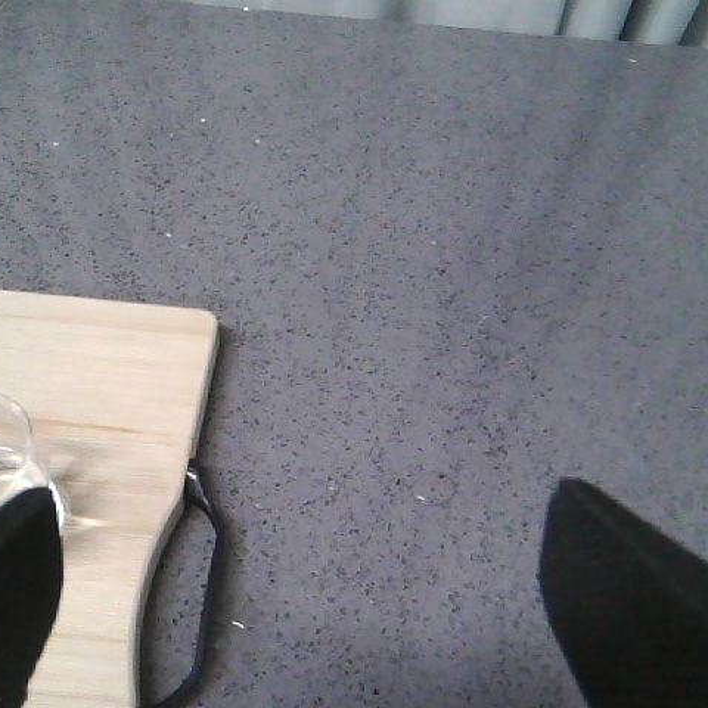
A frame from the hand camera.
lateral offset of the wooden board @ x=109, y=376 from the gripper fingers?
Left: 4 inches
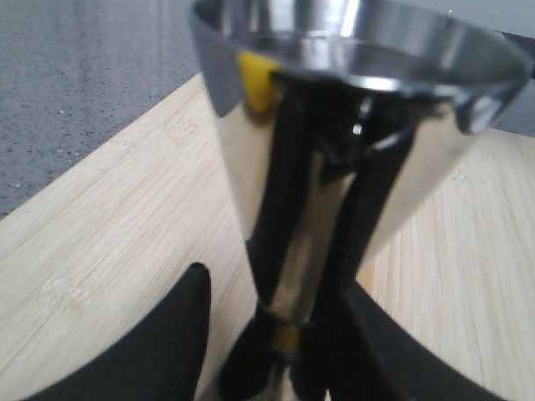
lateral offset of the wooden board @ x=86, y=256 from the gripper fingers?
Left: 3 inches
